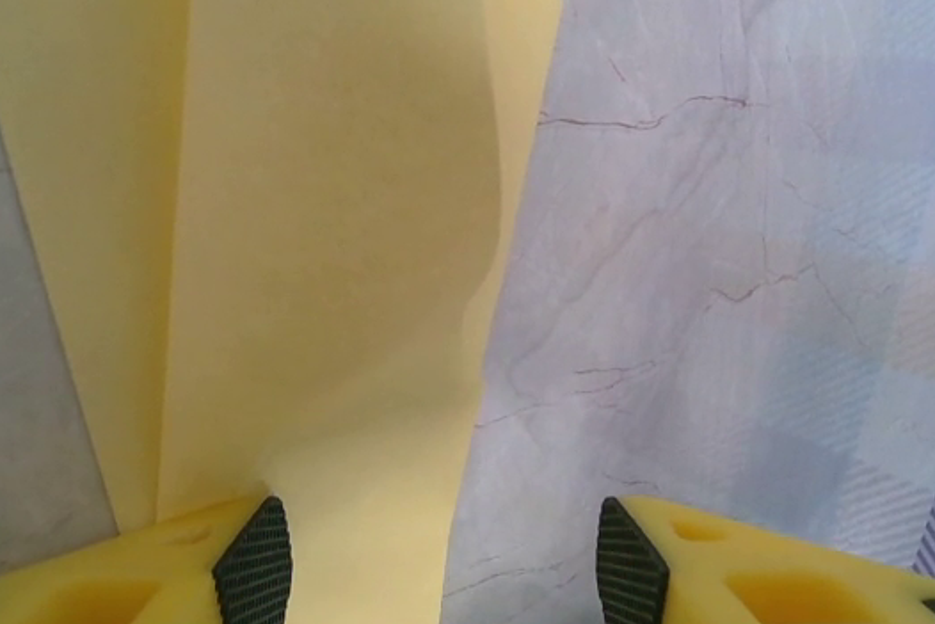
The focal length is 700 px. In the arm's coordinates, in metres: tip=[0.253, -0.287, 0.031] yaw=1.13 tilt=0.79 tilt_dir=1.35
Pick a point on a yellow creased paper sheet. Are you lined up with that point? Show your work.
Yellow creased paper sheet: pixel (361, 457)
Going straight down, the gripper lands at: (368, 487)
Offset right in the picture ≈ -0.001 m
Offset up in the picture ≈ 0.005 m
Picture right, in the arm's axes = (cos(yaw), sin(yaw)) = (cos(1.13), sin(1.13)) = (0.427, 0.904)
Picture up, in the arm's axes = (-sin(yaw), cos(yaw)) = (-0.904, 0.427)
Move = offset right * picture right + offset up * picture up = -0.001 * (0.427, 0.904) + 0.005 * (-0.904, 0.427) = (-0.005, 0.001) m
New position = tip + move = (0.253, -0.287) + (-0.005, 0.001) = (0.248, -0.286) m
Length of the move = sqrt((-0.005)^2 + 0.001^2) = 0.005 m
Lined up (within 0.02 m)? 0.005 < 0.02, so yes
